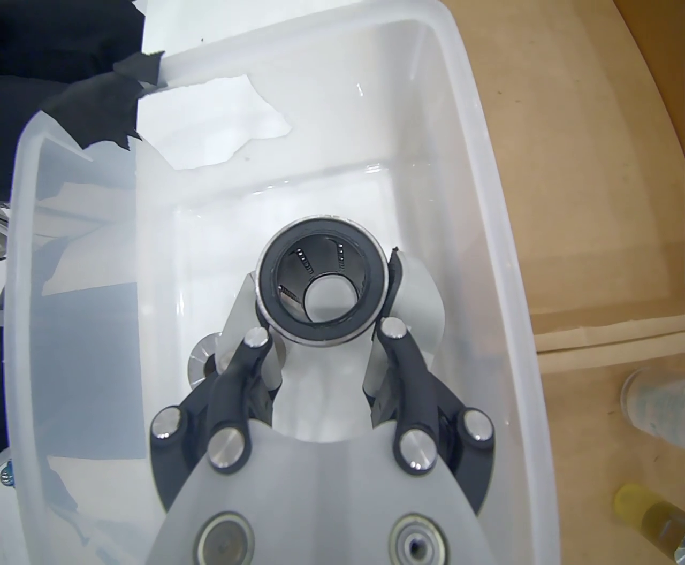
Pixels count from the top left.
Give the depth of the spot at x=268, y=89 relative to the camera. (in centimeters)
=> About 11 centimeters.
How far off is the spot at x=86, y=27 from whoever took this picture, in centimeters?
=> Somewhere near 36 centimeters.
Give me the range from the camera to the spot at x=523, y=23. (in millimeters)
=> I'd say 177 millimeters.
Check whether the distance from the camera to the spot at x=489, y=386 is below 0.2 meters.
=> yes
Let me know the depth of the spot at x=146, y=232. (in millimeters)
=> Roughly 200 millimeters from the viewpoint.
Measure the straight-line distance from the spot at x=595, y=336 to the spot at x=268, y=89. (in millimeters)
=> Looks like 173 millimeters.
